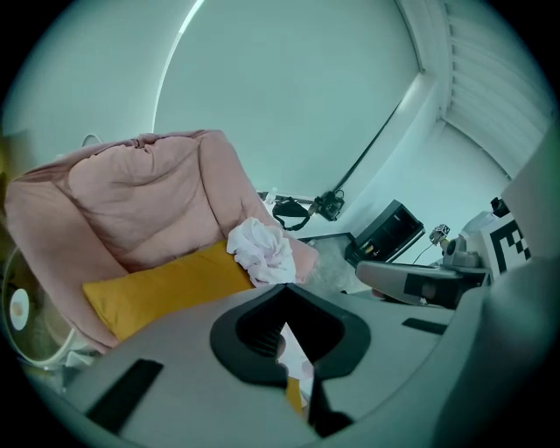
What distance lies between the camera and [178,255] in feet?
1.09

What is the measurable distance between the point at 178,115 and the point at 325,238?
1.95 meters

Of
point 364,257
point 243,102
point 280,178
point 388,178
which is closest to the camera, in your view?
point 243,102

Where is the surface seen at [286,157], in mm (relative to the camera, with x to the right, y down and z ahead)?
(33, -459, 880)

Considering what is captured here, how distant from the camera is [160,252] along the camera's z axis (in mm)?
279

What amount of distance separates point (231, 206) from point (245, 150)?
421mm

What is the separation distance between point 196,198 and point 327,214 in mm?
1280

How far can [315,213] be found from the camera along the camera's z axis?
4.558 ft

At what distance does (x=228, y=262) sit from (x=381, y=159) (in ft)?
5.20

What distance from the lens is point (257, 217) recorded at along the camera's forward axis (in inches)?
21.19

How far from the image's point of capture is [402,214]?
1.22 metres

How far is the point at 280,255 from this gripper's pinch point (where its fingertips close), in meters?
0.28

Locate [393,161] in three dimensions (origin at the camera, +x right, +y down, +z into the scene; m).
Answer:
(1.220, -0.663, 1.123)

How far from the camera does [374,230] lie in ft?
4.81

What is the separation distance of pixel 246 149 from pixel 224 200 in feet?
1.38

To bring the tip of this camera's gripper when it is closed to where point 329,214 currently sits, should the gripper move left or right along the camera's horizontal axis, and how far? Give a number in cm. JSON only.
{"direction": "right", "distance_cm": 50.9}

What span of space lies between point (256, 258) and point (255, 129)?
0.68 m

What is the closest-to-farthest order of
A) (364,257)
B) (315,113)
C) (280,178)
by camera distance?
(315,113)
(280,178)
(364,257)

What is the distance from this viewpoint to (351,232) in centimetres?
226.3

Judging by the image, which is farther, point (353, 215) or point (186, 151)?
point (353, 215)

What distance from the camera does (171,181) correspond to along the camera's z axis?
0.914 ft

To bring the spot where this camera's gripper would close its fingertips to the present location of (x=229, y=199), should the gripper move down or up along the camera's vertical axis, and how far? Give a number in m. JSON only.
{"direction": "up", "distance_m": 0.139}

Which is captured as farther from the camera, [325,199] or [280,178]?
[325,199]

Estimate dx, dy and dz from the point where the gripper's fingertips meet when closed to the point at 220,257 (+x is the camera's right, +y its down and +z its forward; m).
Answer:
(-0.182, 0.050, 0.244)

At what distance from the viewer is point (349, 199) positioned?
4.651ft

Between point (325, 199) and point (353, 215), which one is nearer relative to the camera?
point (325, 199)

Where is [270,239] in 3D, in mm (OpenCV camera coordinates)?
(-34, 54, 406)
